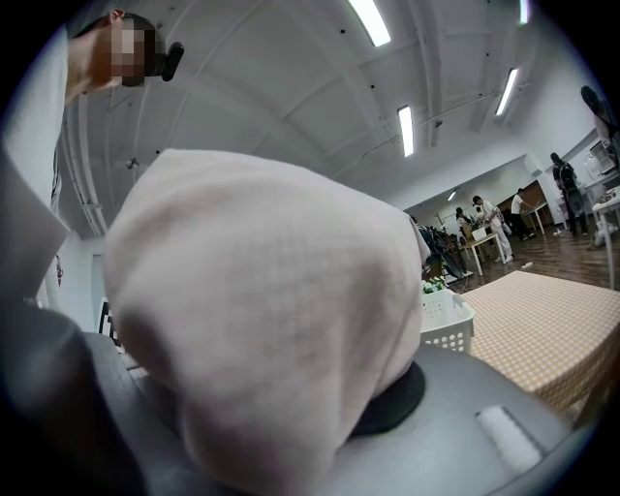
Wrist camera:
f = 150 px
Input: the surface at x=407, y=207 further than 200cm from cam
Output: yes
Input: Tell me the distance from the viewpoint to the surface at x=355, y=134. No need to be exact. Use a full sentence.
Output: Seen from the camera, the surface at x=355, y=134 lies at a depth of 245cm.
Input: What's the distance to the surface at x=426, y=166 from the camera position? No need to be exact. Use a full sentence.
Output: From the viewpoint of this photo, the surface at x=426, y=166 is 277cm away.
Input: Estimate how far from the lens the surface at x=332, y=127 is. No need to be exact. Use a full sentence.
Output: The surface at x=332, y=127 has a depth from the camera of 224cm.
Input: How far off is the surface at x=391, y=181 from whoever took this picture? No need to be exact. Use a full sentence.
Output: The surface at x=391, y=181 appears at a camera distance of 334cm.
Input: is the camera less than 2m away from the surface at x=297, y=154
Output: no
